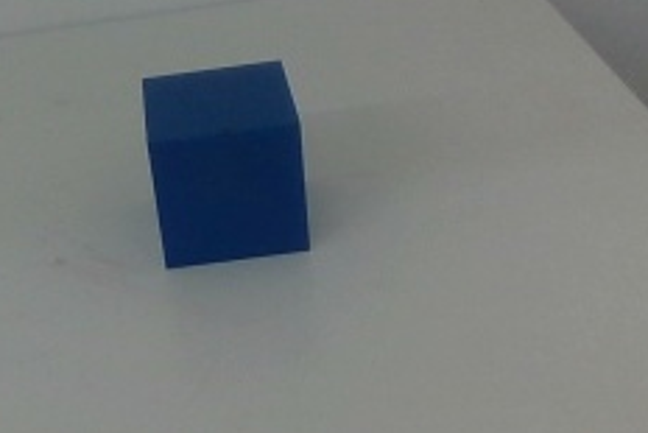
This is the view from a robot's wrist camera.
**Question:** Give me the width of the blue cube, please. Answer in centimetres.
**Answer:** 4.9 cm

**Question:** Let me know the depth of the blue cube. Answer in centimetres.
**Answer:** 40.8 cm

